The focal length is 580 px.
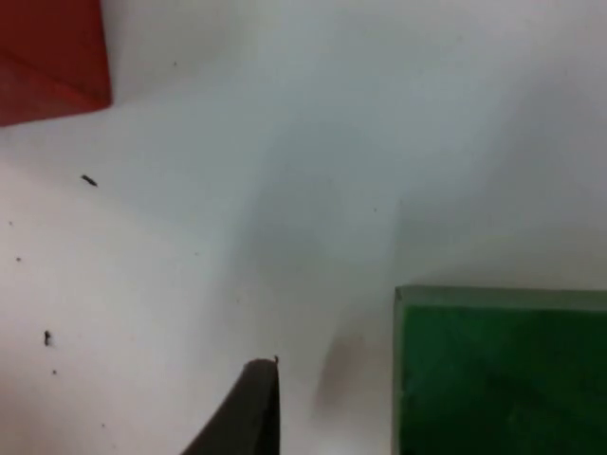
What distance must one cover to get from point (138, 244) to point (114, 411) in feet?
0.138

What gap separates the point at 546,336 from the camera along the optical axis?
3.36 inches

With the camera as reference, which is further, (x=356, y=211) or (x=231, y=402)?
(x=356, y=211)

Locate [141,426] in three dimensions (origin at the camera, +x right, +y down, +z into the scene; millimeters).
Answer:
(-40, 45, 143)

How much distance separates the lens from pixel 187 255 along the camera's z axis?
0.144 metres

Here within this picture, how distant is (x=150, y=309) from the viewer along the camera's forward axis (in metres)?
0.144

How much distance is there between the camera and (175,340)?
14.3cm

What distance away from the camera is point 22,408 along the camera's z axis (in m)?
0.148

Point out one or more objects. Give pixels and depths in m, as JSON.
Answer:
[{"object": "green cube", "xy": [503, 370], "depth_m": 0.086}]

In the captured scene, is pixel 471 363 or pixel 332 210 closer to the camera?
pixel 471 363

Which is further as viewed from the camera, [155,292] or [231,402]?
[155,292]

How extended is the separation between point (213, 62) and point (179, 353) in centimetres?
7.3

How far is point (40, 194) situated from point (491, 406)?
0.120 meters

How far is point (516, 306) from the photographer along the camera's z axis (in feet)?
0.290

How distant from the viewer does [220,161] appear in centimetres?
14.3

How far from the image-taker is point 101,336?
0.146 meters

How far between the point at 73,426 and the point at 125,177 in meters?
0.064

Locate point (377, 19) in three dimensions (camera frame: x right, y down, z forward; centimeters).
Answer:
(1.8, -5.4, 14.0)
